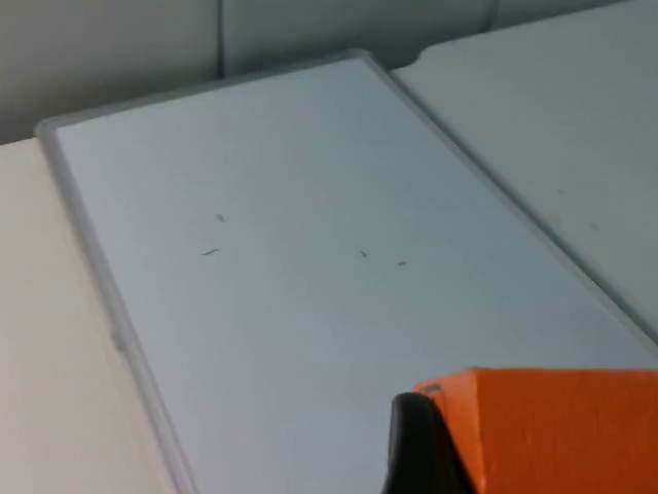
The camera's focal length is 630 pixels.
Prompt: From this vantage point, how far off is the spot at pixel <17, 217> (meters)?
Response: 0.570 meters

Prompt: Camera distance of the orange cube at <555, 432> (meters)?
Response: 0.092 meters

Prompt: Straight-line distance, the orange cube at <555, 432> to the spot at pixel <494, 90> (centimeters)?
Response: 73.1 centimeters

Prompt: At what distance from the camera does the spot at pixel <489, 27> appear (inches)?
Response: 35.0 inches

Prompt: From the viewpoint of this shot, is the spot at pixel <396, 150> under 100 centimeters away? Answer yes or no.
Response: yes

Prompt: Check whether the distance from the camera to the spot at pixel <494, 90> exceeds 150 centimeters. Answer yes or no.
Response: no

